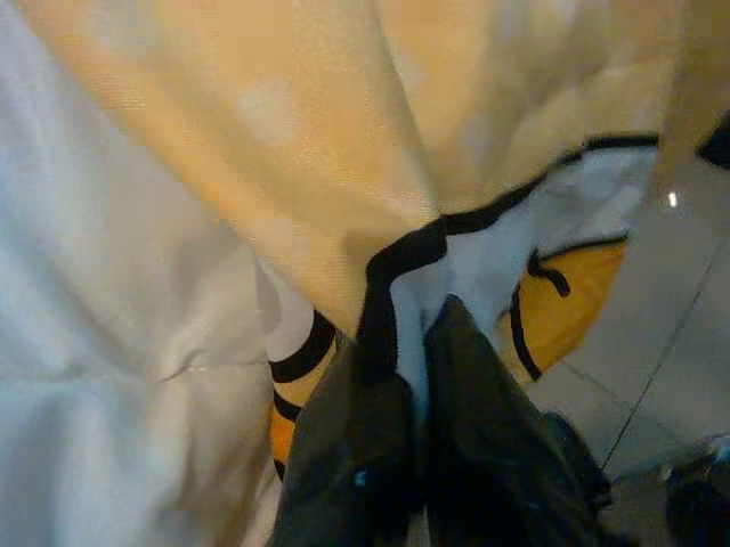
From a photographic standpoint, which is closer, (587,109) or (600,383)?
(587,109)

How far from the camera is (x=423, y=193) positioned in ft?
0.22

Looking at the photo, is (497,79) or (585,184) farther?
(585,184)

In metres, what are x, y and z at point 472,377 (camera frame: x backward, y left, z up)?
(-0.065, -0.015, -0.014)

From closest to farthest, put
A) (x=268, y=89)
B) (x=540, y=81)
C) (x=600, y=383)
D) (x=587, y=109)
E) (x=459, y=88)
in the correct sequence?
(x=268, y=89) → (x=459, y=88) → (x=540, y=81) → (x=587, y=109) → (x=600, y=383)

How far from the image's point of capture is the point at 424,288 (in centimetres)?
7.0

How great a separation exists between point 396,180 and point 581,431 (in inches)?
27.62

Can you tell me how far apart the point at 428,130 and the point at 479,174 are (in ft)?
0.07

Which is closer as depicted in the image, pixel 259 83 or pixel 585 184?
pixel 259 83

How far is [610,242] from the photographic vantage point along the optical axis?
21.5 centimetres

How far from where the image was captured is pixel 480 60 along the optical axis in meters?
0.09

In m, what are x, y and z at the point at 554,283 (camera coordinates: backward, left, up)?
(-0.220, -0.089, -0.003)

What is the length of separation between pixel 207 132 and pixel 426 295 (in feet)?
0.14

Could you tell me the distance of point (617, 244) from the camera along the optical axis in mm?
217

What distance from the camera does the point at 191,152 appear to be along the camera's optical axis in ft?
0.23

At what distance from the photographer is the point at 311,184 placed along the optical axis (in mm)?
67

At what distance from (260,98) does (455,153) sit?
0.148 ft

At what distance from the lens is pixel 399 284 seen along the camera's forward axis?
67mm

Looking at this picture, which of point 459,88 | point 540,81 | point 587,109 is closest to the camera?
point 459,88

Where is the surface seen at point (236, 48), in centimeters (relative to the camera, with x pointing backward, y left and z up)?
(-6.5, 1.9, 3.3)

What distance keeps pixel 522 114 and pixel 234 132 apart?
3.03 inches

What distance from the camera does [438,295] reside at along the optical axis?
7.4 cm

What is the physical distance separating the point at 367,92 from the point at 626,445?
0.73 meters
